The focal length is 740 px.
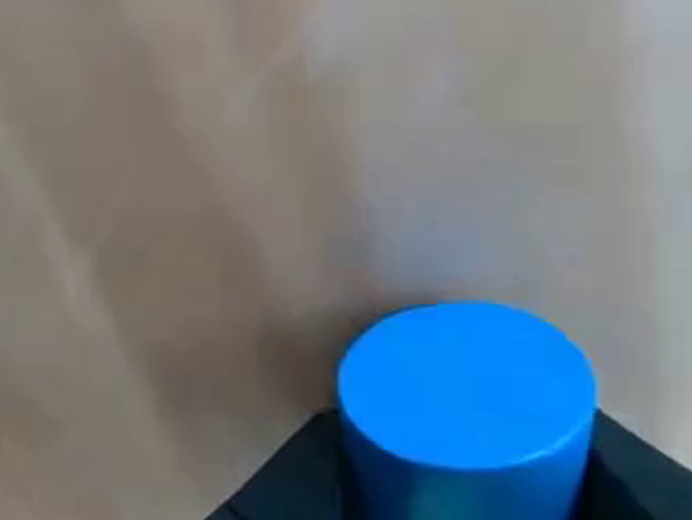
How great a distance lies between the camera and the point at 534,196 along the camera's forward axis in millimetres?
99

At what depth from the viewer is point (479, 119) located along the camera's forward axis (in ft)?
0.306

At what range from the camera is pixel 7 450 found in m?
0.108

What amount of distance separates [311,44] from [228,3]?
0.033 feet

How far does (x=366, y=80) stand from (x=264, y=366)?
0.043 meters

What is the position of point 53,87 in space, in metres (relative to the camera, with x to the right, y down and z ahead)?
(-0.033, -0.019, 0.085)

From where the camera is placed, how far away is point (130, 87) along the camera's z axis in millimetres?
86

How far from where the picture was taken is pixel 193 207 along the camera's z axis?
94 mm

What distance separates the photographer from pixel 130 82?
0.282ft

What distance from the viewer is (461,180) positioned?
97 mm

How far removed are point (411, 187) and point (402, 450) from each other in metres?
0.036

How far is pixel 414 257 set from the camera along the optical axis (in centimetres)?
10.2

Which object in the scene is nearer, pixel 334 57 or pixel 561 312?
pixel 334 57

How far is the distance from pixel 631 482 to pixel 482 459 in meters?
0.017

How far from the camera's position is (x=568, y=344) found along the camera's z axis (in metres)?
0.088

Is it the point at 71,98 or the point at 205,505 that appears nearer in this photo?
the point at 71,98

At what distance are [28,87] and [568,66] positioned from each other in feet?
0.208

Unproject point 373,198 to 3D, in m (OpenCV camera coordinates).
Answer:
(0.004, -0.008, 0.097)

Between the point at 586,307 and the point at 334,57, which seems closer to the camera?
the point at 334,57

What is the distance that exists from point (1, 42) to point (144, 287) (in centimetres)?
3.3

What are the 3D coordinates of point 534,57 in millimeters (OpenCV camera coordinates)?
(23, -24, 90)
